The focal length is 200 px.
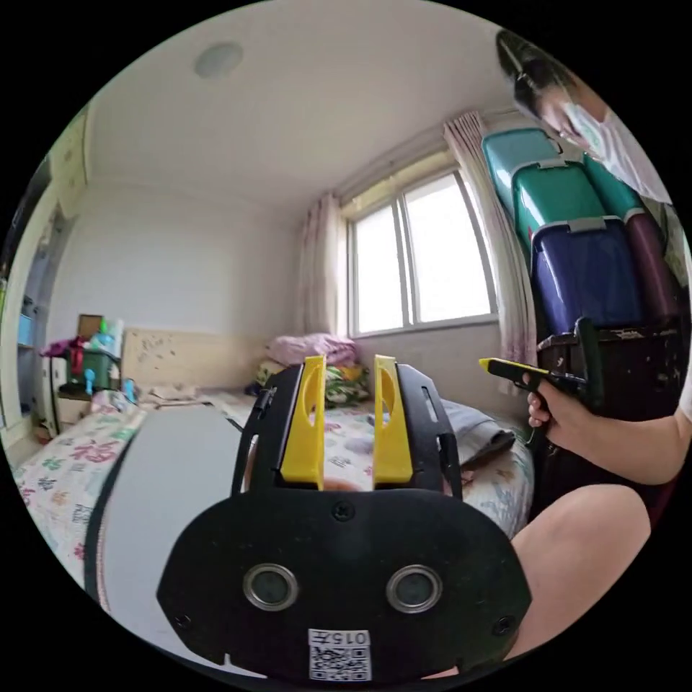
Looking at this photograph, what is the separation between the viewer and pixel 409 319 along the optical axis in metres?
1.879

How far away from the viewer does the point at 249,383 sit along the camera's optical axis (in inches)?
88.86

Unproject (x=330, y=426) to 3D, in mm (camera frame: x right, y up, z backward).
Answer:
(-104, -399, -1070)

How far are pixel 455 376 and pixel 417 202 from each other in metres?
1.867

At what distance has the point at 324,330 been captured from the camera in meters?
2.253

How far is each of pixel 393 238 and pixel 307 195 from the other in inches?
60.53

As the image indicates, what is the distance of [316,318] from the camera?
2.371 meters

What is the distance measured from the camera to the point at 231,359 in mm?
2178

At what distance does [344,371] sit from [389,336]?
19.37 inches

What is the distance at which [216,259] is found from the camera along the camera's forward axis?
209.6cm

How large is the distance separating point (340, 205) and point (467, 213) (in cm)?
168.0

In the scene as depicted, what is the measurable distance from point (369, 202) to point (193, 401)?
9.696ft

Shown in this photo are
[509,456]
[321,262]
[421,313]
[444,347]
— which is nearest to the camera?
[509,456]

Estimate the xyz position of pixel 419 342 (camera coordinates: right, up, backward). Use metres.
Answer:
(0.557, 0.084, -1.547)

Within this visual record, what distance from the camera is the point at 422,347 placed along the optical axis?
152.7 centimetres

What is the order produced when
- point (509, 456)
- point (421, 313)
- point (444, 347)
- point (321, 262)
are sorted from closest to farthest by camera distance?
point (509, 456) → point (444, 347) → point (421, 313) → point (321, 262)

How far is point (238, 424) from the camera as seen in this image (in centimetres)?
94.1

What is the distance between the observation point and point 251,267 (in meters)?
2.411

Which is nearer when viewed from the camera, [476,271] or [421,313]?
[476,271]

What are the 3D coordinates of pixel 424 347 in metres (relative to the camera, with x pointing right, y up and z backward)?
(0.587, 0.044, -1.513)

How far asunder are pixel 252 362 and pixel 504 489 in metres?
2.577

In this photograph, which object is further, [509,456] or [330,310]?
[330,310]

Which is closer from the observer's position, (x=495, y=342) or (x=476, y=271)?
(x=495, y=342)
